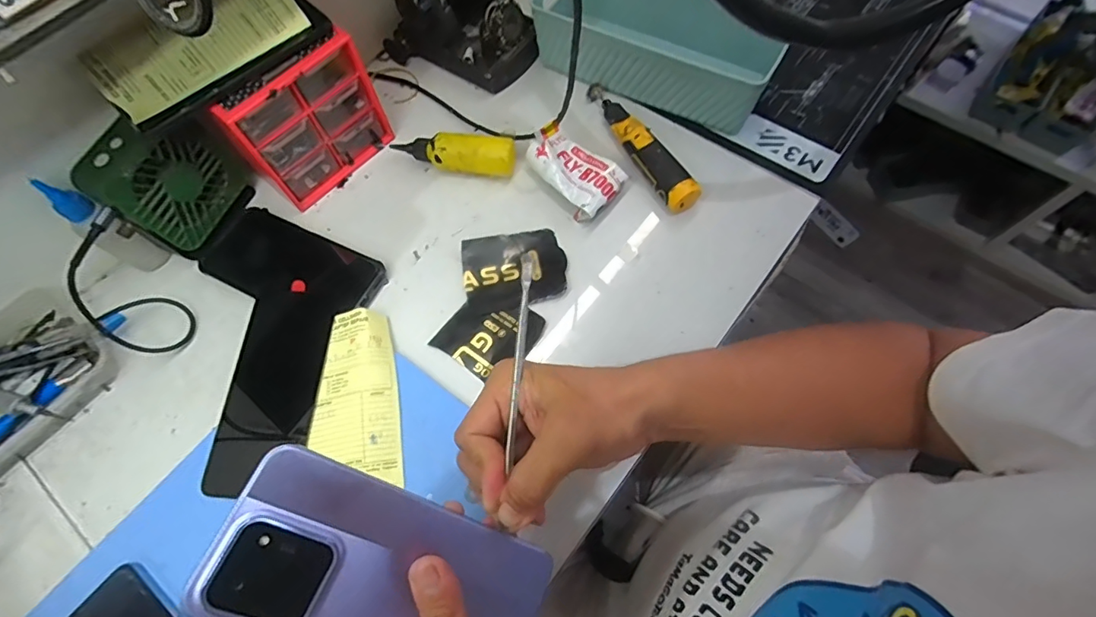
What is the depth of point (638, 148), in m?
0.480
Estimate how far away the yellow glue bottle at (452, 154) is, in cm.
49.6
